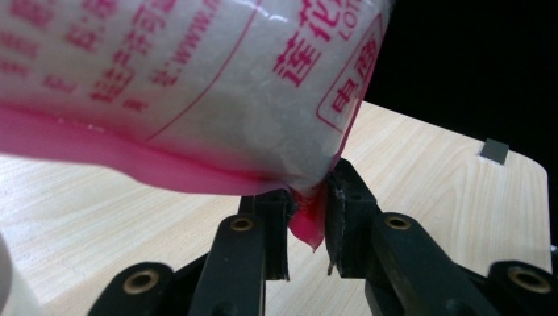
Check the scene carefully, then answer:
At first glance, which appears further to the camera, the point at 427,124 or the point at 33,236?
the point at 427,124

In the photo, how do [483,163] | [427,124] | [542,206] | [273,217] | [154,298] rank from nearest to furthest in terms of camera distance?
[154,298], [273,217], [542,206], [483,163], [427,124]

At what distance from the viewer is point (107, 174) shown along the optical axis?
0.202 meters

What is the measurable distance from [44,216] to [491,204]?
30.1 cm

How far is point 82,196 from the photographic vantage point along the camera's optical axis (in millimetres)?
182

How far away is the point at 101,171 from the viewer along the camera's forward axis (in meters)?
0.204

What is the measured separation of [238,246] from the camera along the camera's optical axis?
63mm

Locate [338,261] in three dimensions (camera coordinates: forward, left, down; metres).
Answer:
(0.080, -0.017, 0.029)

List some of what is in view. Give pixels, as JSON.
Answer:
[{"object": "bag", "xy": [199, 86]}]

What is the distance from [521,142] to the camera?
318mm

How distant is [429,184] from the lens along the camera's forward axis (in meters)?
0.226

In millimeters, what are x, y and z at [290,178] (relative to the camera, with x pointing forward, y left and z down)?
(79, -3, 5)

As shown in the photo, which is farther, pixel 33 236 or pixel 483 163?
pixel 483 163

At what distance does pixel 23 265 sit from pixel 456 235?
0.810 ft

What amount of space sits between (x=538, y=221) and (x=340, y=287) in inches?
6.44

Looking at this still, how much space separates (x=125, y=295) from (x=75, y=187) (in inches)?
6.79

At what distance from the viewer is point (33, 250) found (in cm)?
14.9

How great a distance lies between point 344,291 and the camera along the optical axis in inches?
5.77
